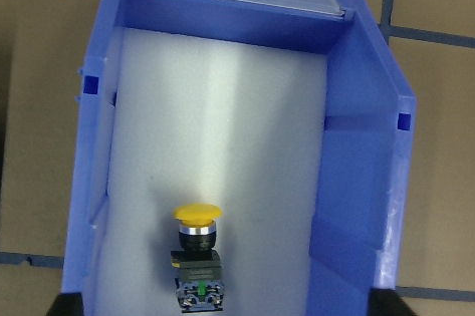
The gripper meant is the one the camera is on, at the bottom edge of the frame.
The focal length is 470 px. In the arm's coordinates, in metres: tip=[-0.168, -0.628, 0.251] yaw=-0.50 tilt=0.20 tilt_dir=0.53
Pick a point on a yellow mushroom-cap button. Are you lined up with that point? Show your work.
Yellow mushroom-cap button: pixel (192, 214)
Where the gripper would land: (178, 225)
Offset right in the picture: about 0.010 m
Offset up in the picture: about 0.008 m
Picture right, in the arm's axes = (cos(yaw), sin(yaw)) = (cos(-0.50), sin(-0.50)) = (0.878, -0.479)
Picture up, in the arm's axes = (-sin(yaw), cos(yaw)) = (0.479, 0.878)
Move = offset right * picture right + offset up * picture up = 0.010 * (0.878, -0.479) + 0.008 * (0.479, 0.878) = (0.013, 0.002) m
Goal = tip + move = (-0.168, -0.628) + (0.013, 0.002) = (-0.155, -0.626) m
Distance to move = sqrt(0.013^2 + 0.002^2) = 0.013 m
Lined up (within 0.02 m)? 0.013 < 0.02, so yes
